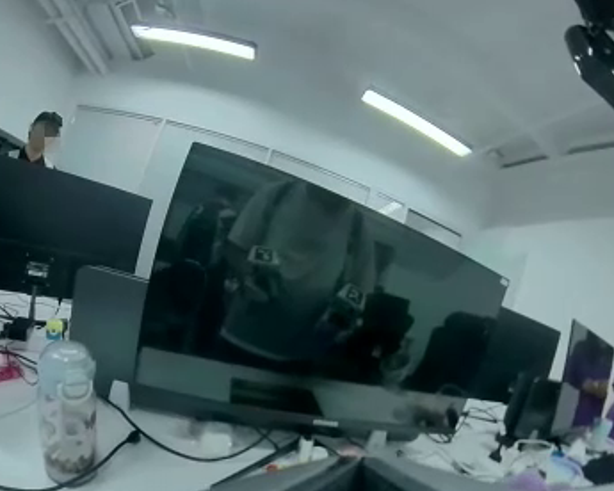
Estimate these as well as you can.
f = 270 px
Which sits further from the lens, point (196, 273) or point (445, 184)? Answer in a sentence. Depth comparison of point (445, 184) and point (196, 273): the farther is point (445, 184).
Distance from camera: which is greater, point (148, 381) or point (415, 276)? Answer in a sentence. Of point (148, 381) and point (415, 276), the one sitting further away is point (415, 276).
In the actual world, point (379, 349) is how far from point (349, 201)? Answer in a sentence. Measured point to point, point (379, 349) and point (349, 201) are 240 millimeters apart.
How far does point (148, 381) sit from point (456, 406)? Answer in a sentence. In the real scene, point (456, 406) and point (148, 381) are separated by 571 millimeters, point to point.
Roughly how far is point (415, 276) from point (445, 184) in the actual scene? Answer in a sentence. The real-world distance between point (415, 276) and point (445, 184) is approximately 3393 millimeters.
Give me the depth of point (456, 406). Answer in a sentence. Point (456, 406) has a depth from the camera of 427 millimeters.
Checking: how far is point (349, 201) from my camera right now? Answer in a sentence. In camera coordinates, point (349, 201) has a depth of 406 millimeters.
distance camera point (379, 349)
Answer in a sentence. The distance from the camera to point (379, 349) is 401 millimeters.
